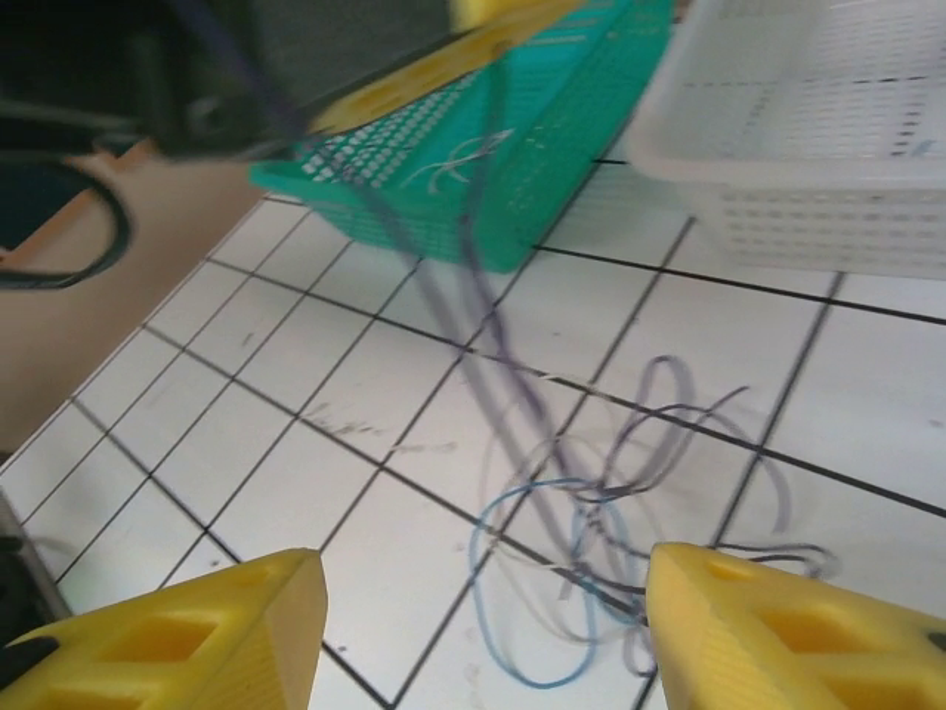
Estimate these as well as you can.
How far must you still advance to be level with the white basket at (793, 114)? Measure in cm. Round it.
Measured along the approach axis, the fingertips are short of the white basket at (793, 114) by 38 centimeters.
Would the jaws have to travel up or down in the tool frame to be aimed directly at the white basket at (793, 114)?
In the gripper frame, pointing straight at the white basket at (793, 114) requires the gripper to move up.
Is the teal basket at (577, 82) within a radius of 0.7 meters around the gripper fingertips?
Yes
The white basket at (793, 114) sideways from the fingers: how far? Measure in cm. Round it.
The sideways correction needed to align the end effector with the white basket at (793, 114) is 22 centimeters to the right.
